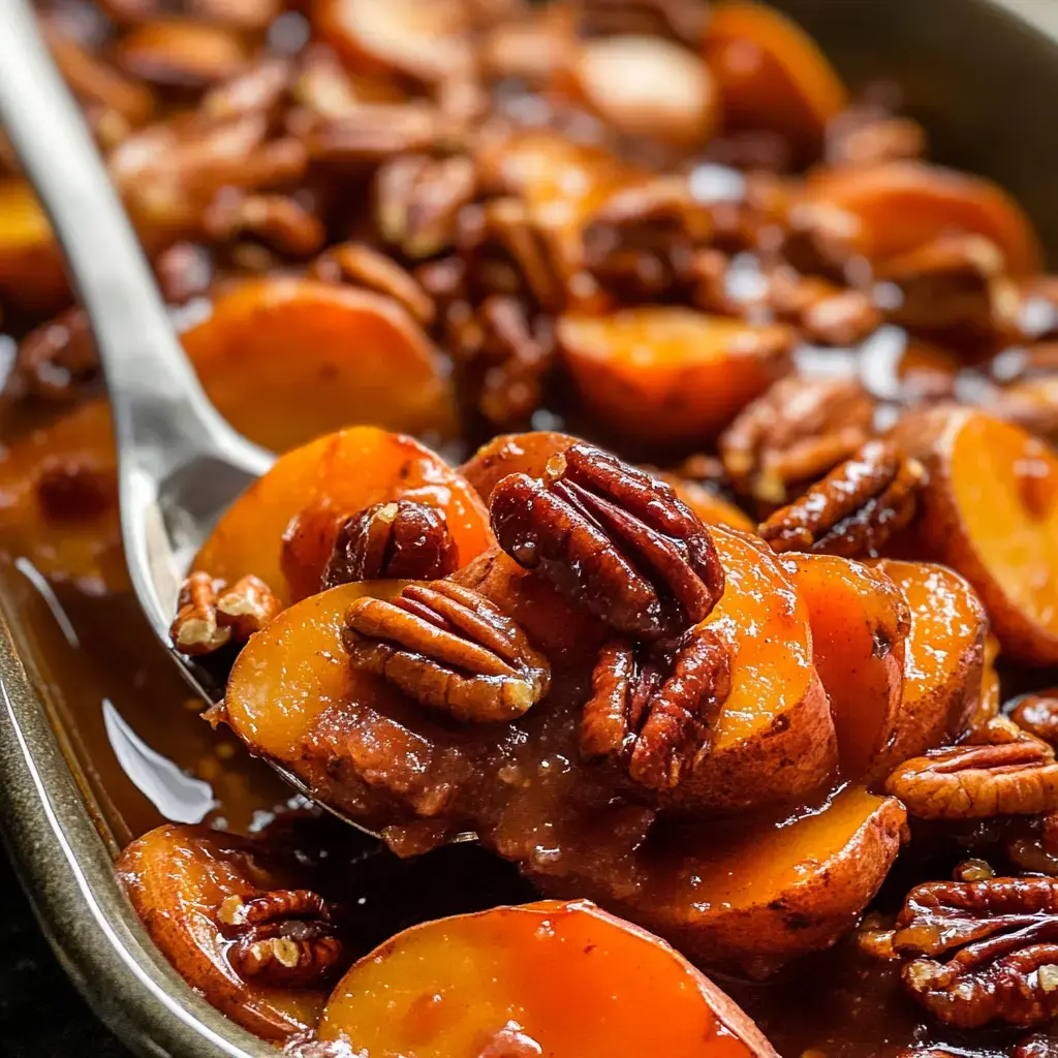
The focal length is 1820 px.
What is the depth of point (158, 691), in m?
0.295
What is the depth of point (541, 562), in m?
0.237
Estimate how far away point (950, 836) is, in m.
0.255
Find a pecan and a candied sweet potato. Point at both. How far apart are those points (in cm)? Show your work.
Pecan: at (611, 542), depth ≈ 23.7 cm
Candied sweet potato: at (767, 881), depth ≈ 23.6 cm
Difference in the image plane ≈ 4.8 cm
Depth difference = 23.7 - 23.6 = 0.1 cm
Straight-line distance = √(difference in the image plane² + depth difference²) = √(4.8² + 0.1²) = 4.8 cm
